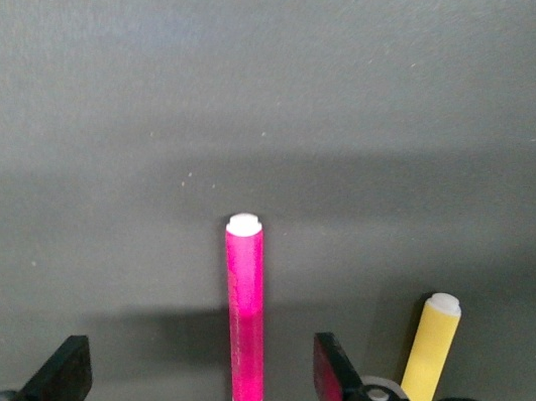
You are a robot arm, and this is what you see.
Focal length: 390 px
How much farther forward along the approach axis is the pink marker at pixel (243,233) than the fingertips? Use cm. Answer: Still 0.5 centimetres.
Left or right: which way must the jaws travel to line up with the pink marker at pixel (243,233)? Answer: That's right.
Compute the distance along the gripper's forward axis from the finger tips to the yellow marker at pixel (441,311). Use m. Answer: Roughly 0.016 metres.
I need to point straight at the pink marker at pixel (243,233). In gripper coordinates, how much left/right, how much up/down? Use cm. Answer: It's 1.7 centimetres to the right and 5.3 centimetres up in the gripper's frame.
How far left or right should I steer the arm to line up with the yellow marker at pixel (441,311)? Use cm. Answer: It's 10.8 centimetres to the right.
